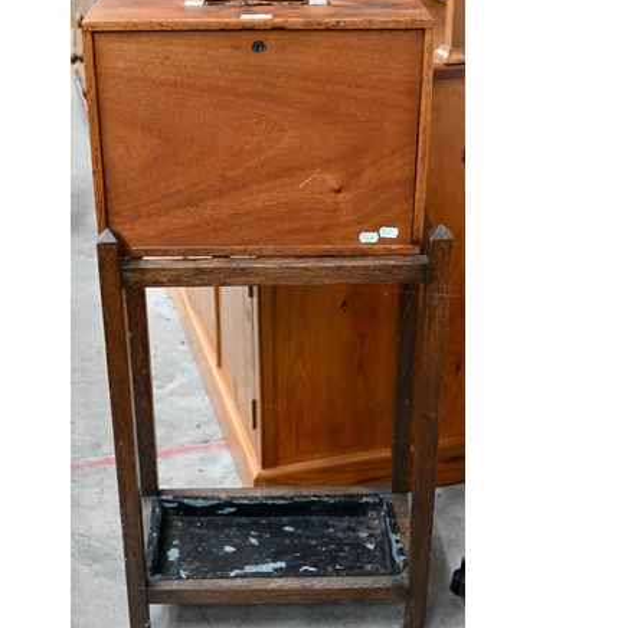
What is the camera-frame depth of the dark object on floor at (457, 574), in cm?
196.8
